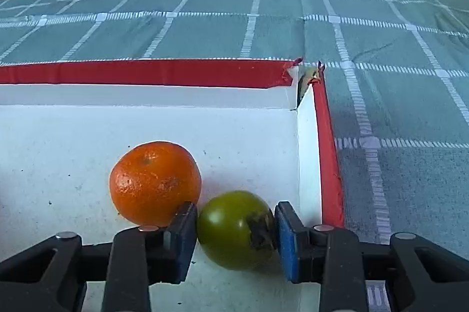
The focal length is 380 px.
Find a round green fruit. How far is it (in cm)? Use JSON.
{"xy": [236, 229], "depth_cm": 12.5}
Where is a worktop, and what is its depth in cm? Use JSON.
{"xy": [465, 189], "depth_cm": 19.1}
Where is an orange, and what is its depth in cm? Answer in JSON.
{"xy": [155, 181], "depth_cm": 16.6}
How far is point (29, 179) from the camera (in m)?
0.205
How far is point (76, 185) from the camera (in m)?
0.203
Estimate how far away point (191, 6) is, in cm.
44.1
